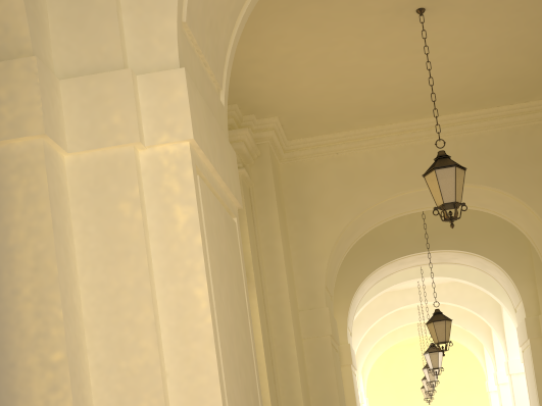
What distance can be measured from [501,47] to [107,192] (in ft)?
25.9

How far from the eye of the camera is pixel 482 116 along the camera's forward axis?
13852mm

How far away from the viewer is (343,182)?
14077mm

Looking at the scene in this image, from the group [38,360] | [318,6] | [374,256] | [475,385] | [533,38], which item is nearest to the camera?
[38,360]

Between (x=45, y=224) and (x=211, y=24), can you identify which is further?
(x=211, y=24)

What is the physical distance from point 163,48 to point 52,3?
0.68m

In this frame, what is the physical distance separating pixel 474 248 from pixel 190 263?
13.6 metres

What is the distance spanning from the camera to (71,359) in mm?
4803

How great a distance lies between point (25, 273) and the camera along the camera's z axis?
16.1ft

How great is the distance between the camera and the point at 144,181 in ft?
17.6

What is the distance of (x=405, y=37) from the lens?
37.2 ft

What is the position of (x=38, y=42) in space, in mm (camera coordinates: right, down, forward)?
(-1268, -850, 5361)

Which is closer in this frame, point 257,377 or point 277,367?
point 257,377

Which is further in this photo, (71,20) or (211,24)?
(211,24)

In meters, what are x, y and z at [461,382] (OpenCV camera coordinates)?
(8.45, 7.79, 38.64)

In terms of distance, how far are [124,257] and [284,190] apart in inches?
358

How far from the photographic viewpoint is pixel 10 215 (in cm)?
501

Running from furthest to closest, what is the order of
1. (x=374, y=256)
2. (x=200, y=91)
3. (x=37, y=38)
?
1. (x=374, y=256)
2. (x=200, y=91)
3. (x=37, y=38)

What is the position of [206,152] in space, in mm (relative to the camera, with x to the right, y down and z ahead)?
(-385, -292, 5691)

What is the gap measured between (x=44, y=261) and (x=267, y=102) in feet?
26.5

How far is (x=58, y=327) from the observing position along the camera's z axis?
4.80 metres

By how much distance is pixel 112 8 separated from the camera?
5.57 meters

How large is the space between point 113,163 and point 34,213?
57 centimetres
